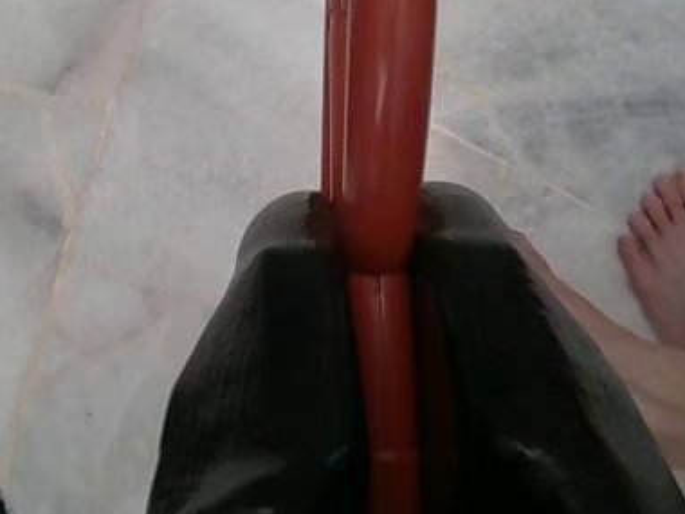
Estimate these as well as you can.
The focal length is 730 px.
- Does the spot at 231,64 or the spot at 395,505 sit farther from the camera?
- the spot at 231,64
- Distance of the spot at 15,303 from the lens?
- 25.8 inches
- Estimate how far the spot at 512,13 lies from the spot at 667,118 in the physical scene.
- 6.5 inches
